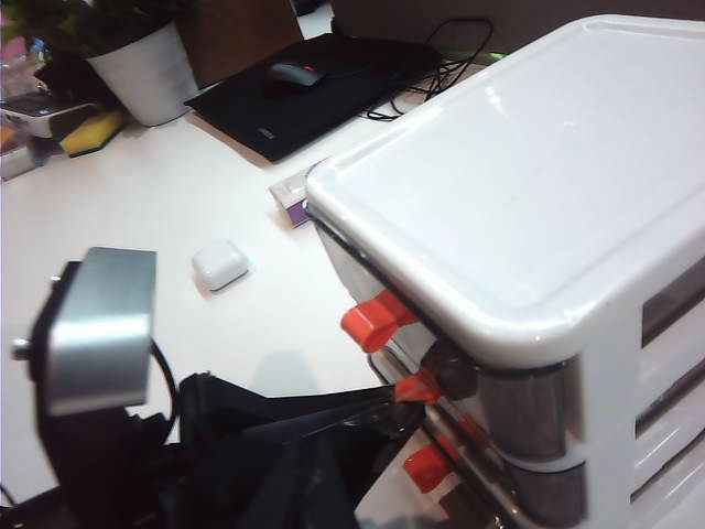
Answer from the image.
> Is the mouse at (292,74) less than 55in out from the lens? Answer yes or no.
Yes.
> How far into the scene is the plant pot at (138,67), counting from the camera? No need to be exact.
Roughly 33in.
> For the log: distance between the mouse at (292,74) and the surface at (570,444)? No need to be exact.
Roughly 27in.
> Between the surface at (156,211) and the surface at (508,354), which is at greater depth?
The surface at (156,211).
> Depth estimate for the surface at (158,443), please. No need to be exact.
Roughly 8in.
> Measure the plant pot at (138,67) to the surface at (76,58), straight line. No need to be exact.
Roughly 7in.
